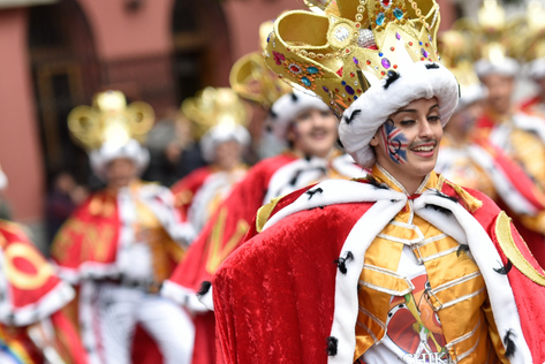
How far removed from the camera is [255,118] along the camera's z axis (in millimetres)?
18922

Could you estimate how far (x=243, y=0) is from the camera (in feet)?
60.4

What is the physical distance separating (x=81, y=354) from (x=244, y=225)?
2735mm

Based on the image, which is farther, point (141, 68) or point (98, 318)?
point (141, 68)

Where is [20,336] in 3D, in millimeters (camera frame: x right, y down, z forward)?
(-1427, 882, 7830)

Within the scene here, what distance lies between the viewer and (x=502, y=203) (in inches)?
302

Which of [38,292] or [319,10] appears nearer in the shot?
[319,10]

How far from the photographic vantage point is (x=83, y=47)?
1761 centimetres

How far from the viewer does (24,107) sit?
53.6ft

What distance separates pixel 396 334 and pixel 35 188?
13.3 meters

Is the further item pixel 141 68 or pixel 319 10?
pixel 141 68

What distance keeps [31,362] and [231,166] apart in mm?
2679

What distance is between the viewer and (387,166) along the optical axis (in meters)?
3.72

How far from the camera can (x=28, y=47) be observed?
17.3 metres

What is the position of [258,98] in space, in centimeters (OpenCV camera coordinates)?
(-6, -36, 591)

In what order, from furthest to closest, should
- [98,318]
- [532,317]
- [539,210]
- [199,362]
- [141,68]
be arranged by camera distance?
[141,68] > [98,318] > [539,210] > [199,362] > [532,317]

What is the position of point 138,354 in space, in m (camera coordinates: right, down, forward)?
(-0.87, 1.13, 8.97)

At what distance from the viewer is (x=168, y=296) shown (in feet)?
19.5

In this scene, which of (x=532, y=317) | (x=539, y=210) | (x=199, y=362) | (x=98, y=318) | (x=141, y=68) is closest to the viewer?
(x=532, y=317)

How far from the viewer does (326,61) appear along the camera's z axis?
3.69m

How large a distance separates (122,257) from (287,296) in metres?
5.17

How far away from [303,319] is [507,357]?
1.91 feet

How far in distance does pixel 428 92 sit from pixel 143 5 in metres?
14.5
